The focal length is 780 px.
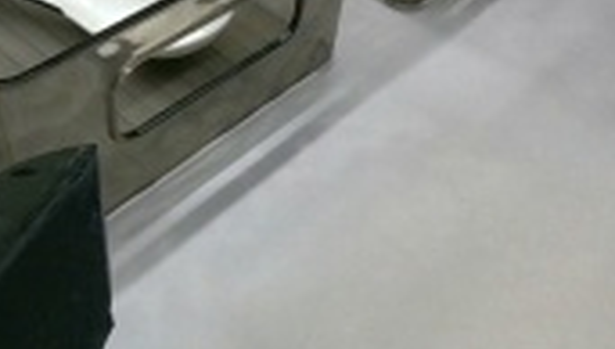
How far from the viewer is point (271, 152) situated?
0.284 metres

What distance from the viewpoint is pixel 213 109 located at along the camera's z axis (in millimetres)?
266

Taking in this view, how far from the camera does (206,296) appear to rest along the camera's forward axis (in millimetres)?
243

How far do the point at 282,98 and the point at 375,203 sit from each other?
59mm

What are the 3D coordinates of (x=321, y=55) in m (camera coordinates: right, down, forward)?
(0.006, -0.048, 0.310)

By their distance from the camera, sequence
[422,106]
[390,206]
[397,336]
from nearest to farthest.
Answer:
[397,336] → [390,206] → [422,106]

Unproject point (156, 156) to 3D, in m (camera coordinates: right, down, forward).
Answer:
(-0.049, -0.006, 0.257)

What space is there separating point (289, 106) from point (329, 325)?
0.095 meters

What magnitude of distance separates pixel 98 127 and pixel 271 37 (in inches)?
4.51

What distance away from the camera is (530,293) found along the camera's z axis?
25.5 cm

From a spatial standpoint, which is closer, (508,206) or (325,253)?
(325,253)

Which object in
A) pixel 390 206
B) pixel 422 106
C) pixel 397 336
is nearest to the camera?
pixel 397 336

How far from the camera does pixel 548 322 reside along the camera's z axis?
0.248 metres

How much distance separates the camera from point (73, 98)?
0.680 ft

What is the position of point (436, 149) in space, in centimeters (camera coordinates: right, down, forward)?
(4.9, -1.0, 29.3)

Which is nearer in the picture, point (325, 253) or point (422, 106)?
point (325, 253)

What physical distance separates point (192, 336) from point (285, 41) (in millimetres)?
109

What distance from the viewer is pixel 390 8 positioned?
0.346m

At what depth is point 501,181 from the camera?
0.938ft

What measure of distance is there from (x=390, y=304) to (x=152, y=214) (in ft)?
0.272

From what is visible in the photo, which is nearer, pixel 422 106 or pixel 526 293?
pixel 526 293

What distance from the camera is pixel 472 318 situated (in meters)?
0.247
